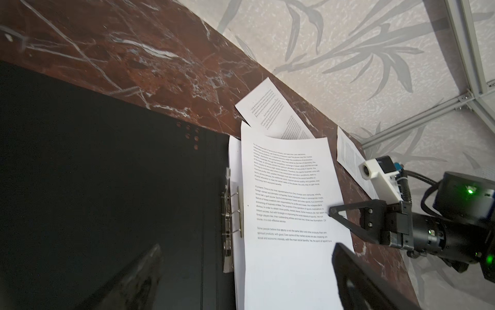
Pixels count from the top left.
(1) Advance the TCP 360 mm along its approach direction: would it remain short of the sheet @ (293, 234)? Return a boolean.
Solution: false
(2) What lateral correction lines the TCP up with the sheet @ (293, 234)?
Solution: right 0.086 m
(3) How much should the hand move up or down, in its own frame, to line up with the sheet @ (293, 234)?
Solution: down 0.172 m
